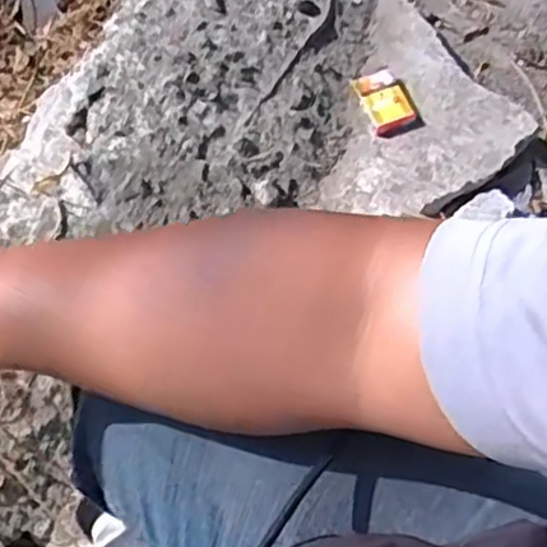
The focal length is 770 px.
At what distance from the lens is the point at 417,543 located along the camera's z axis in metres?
0.37

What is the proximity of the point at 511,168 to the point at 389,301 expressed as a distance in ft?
2.17

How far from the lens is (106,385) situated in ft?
1.23

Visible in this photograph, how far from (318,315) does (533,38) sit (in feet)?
3.05

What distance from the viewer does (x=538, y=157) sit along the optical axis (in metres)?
0.97

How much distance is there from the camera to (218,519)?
41.6cm

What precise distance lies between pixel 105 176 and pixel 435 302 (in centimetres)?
57.6

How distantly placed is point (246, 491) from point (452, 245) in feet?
0.58

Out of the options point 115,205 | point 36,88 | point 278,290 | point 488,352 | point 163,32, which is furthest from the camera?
point 36,88

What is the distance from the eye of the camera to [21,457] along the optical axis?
2.406 ft

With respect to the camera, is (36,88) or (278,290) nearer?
(278,290)

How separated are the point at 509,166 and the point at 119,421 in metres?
0.65

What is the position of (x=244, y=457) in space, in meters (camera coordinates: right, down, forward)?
(-0.016, 0.099, 0.414)

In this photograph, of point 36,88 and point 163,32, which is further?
point 36,88

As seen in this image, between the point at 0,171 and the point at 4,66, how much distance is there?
0.24m

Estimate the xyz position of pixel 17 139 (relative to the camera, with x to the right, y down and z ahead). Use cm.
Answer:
(-33.4, -17.4, 99.4)

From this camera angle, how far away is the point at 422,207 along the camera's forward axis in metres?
0.90

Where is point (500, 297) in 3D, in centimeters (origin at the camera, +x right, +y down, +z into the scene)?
(8.9, 1.0, 30.5)

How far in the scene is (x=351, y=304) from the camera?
1.094 ft

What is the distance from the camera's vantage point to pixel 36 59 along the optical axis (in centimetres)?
105.5

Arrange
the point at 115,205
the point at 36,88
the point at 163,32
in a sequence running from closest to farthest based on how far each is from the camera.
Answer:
the point at 115,205
the point at 163,32
the point at 36,88

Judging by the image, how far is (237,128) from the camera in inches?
35.41

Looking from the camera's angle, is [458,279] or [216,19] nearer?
[458,279]
